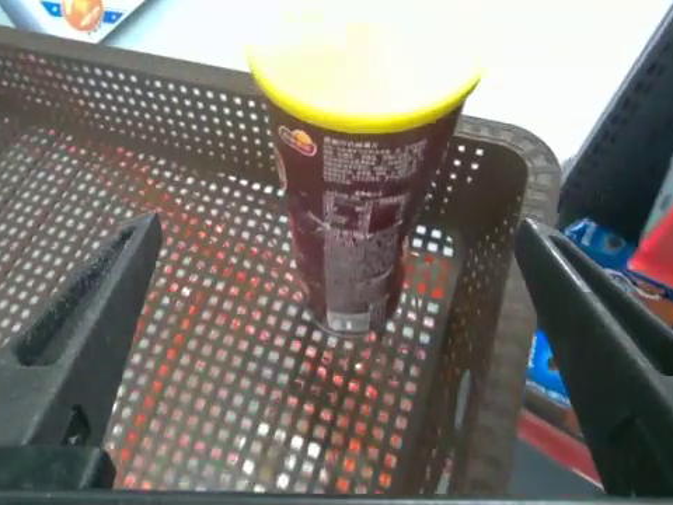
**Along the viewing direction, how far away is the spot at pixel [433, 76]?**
12.0 centimeters.

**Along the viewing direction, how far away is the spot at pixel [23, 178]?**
36.1 centimeters.

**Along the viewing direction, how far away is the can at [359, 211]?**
15.5 centimeters.

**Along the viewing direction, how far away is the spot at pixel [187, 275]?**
31.8 centimeters.

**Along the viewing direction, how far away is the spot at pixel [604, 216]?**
58.9 centimeters.

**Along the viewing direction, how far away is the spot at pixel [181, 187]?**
35.4 centimeters.

